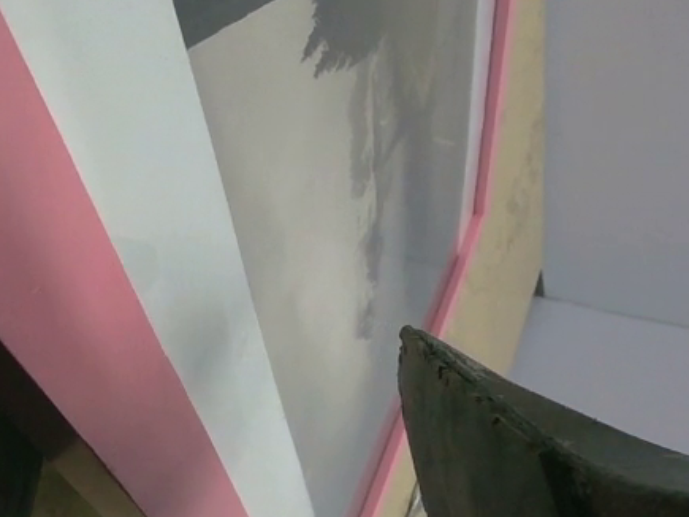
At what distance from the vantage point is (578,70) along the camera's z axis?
759 mm

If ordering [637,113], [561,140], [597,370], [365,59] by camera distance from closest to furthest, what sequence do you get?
[365,59] → [637,113] → [561,140] → [597,370]

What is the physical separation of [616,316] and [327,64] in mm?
875

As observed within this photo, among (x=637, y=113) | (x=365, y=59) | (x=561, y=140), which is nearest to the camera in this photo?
(x=365, y=59)

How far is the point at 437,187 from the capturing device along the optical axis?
357 millimetres

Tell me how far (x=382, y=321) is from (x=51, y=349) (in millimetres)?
220

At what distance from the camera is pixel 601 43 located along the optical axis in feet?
2.394

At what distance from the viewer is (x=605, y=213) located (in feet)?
2.857

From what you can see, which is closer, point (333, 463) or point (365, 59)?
point (365, 59)

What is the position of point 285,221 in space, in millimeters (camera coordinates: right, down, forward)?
(-16, -10, 181)

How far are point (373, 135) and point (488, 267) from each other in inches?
17.22

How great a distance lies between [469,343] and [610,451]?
1.781 ft

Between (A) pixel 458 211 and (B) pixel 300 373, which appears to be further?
(A) pixel 458 211

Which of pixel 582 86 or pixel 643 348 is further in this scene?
pixel 643 348

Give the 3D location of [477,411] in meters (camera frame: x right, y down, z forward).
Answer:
(0.019, 0.022, 0.106)

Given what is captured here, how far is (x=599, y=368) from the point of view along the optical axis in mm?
912

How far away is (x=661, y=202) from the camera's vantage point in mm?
832

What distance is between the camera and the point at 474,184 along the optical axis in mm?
474

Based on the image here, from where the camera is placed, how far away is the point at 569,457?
8.3cm

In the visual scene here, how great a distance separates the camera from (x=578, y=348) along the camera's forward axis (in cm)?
93.8

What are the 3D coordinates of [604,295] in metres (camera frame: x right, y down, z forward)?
(0.332, 0.047, 0.959)

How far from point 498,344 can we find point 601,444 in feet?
2.215

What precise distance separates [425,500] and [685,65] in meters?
0.703
